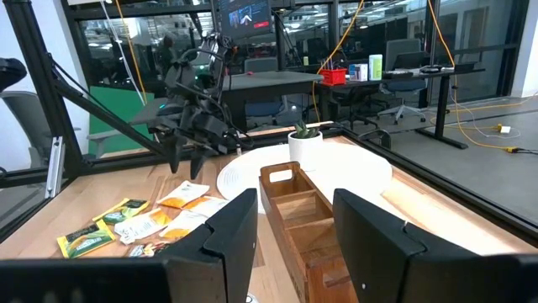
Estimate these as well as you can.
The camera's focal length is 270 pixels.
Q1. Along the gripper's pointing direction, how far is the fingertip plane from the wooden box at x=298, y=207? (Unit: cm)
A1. Depth-wise, along the approach, the wooden box lies in front of the fingers by 25.7 cm.

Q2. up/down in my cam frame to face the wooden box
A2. Aiming the end effector at the wooden box requires, in the camera image, a move down.

